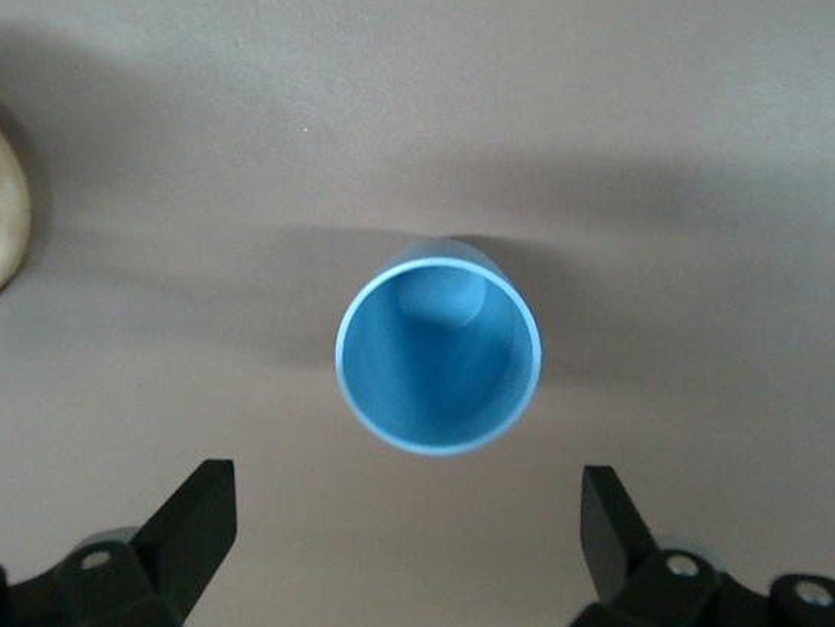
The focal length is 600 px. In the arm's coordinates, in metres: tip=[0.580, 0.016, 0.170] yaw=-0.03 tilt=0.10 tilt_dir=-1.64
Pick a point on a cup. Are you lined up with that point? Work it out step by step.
Cup: at (436, 342)
Going straight down, the gripper lands at: (429, 326)
Gap right in the image ≈ 0.003 m
Gap up in the image ≈ -0.008 m
Image right, in the arm's axes = (cos(yaw), sin(yaw)) = (cos(-0.03), sin(-0.03)) = (1.000, -0.030)
Image up, in the arm's axes = (-sin(yaw), cos(yaw)) = (0.030, 1.000)
Move = gap right × image right + gap up × image up = 0.003 × (1.000, -0.030) + (-0.008) × (0.030, 1.000) = (0.003, -0.008) m
Goal = tip + move = (0.580, 0.016) + (0.003, -0.008) = (0.583, 0.008) m
Distance to move = √(0.003² + (-0.008)²) = 0.009 m
Lined up (within 0.02 m)? 0.009 < 0.02, so yes
